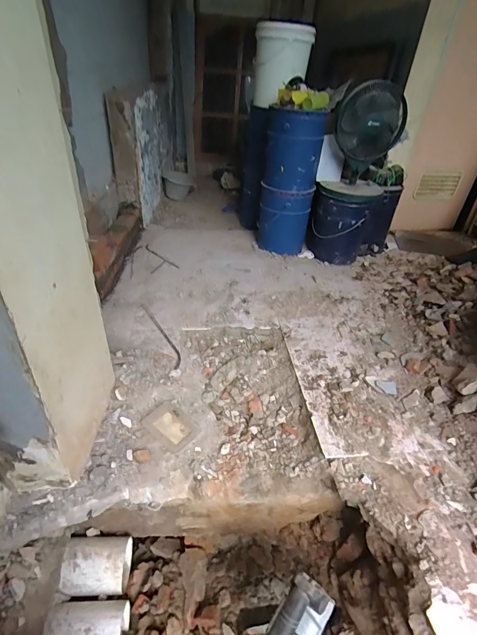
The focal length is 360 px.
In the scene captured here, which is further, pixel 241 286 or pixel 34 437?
pixel 241 286

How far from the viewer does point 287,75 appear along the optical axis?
5.990 feet

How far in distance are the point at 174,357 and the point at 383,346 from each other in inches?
32.23

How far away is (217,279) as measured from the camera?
1.79 metres

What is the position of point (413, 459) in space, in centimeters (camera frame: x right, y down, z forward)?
(49.9, 40.7, 101.9)

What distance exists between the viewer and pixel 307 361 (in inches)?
52.37

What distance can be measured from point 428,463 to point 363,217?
4.172 feet

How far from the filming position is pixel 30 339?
644mm

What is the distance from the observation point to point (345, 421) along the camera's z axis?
43.43 inches

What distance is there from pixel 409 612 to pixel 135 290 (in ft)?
4.71

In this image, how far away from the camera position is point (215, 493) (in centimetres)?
100.6

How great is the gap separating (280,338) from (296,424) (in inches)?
15.32

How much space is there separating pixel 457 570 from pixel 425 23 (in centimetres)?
231.1

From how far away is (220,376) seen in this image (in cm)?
132.2

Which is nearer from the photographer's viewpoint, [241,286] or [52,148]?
[52,148]

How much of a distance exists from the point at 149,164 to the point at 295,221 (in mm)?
1048

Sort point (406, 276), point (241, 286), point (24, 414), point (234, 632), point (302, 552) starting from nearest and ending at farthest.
point (24, 414) → point (234, 632) → point (302, 552) → point (241, 286) → point (406, 276)

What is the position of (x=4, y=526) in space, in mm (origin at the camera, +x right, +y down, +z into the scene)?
(-538, 480, 820)

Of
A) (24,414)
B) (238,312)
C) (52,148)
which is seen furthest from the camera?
(238,312)

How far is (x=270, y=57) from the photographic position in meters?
1.71

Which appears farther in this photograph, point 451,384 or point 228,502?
point 451,384

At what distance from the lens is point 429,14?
1776 mm

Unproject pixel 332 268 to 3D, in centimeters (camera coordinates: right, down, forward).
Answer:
(52.8, -27.6, 199.8)
